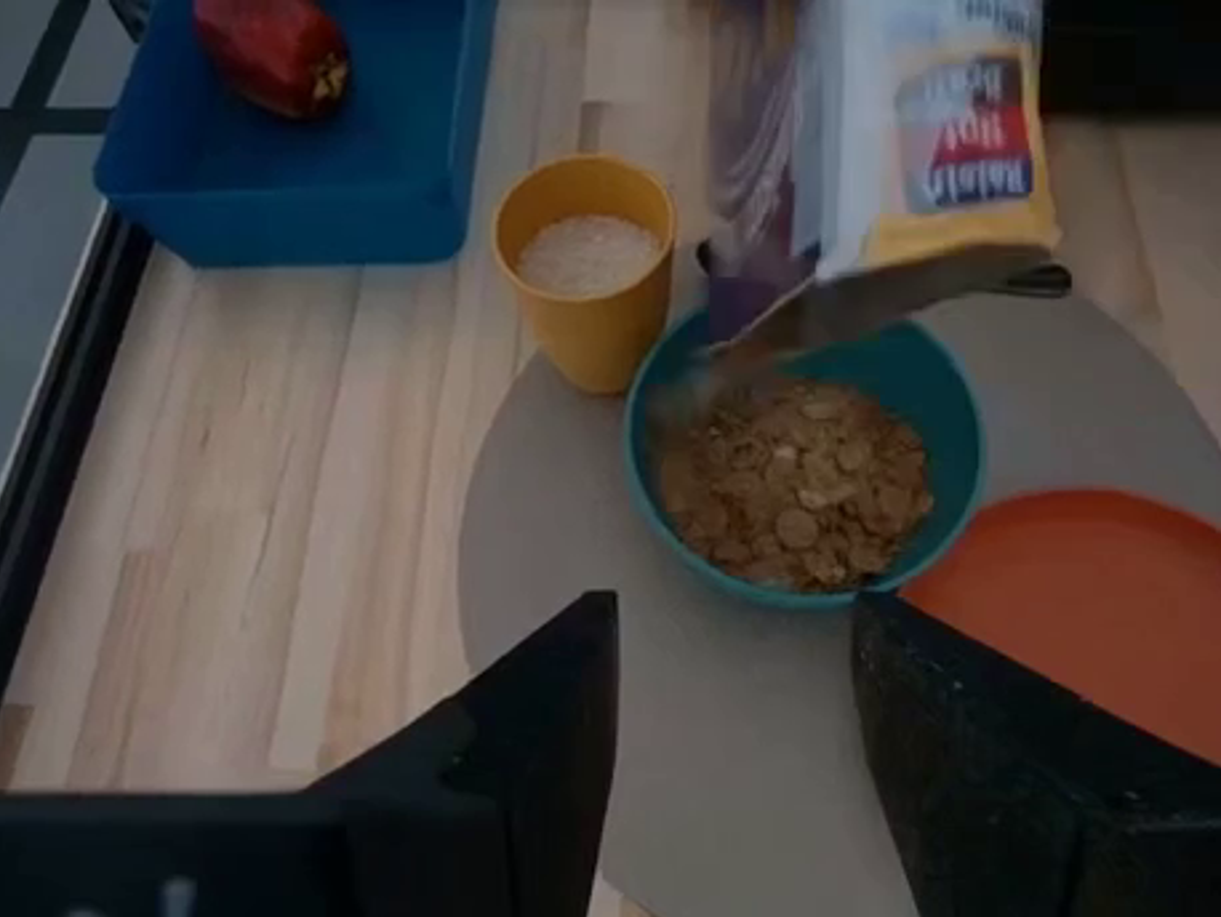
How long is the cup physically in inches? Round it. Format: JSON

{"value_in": 4}

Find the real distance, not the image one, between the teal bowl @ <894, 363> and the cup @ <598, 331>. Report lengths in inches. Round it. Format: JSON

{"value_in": 5}

